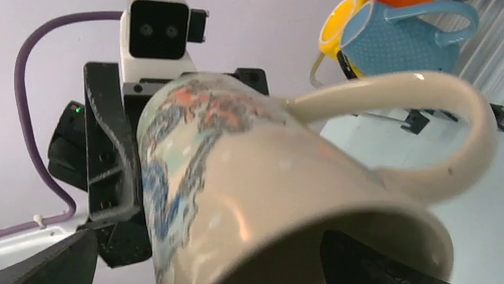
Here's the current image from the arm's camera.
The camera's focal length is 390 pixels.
Quick check: fingertips to the light blue cup, along the approach axis, how far?
28.3cm
Would you say the light blue cup is left or right of the gripper?
Right
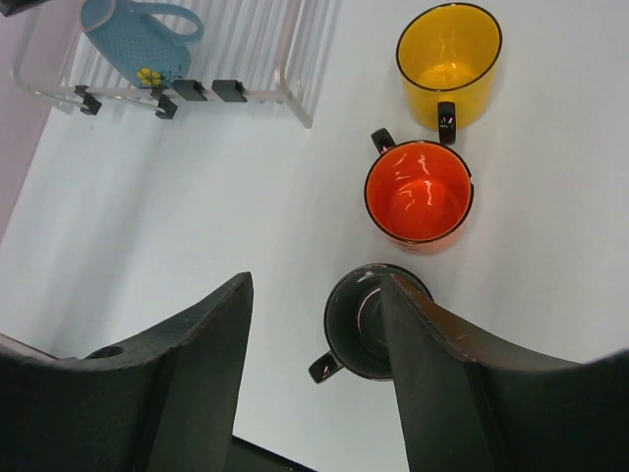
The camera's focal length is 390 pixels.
Quick check: fingertips to the orange cup, along the approach axis, how far?
20.0cm
Would you say the orange cup is left or right of the gripper?
Right
